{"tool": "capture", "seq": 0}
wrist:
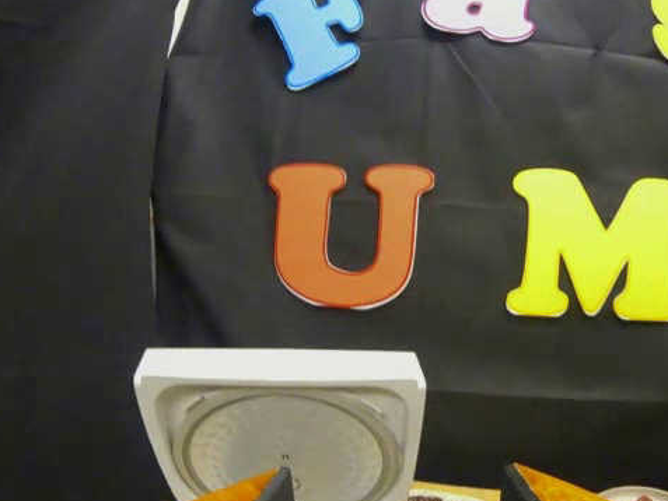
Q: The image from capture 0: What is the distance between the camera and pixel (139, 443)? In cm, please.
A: 81.5 cm
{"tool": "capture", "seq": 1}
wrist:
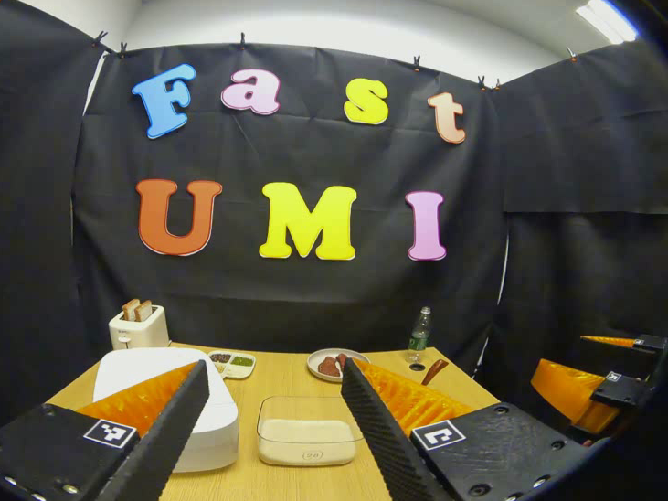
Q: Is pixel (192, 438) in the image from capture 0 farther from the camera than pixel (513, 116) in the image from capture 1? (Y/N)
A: N
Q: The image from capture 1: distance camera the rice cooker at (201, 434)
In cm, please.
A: 27.5 cm
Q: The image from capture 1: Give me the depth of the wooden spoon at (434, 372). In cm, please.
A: 53.5 cm
